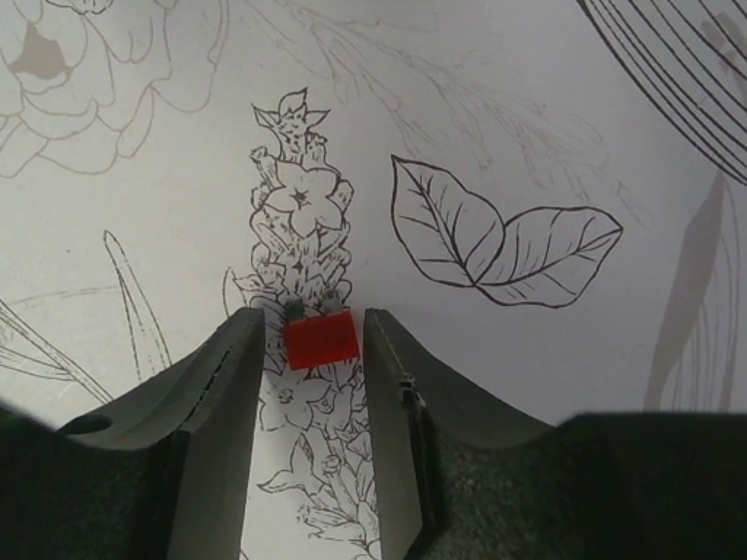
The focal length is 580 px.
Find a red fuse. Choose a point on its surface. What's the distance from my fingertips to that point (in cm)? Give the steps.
Where the fingertips would meet: pixel (299, 320), depth ≈ 14.9 cm
Red fuse: pixel (318, 341), depth ≈ 15.1 cm
Ahead = object depth − fingertip depth = 15.1 − 14.9 = 0.2 cm
Right of the fingertips ≈ 0.5 cm
Down from the fingertips ≈ 0.6 cm
Total distance = √(ahead² + right² + down²) = √(0.2² + 0.5² + 0.6²) = 0.8 cm
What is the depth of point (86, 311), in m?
0.15
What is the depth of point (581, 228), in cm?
15.5
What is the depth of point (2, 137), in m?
0.14
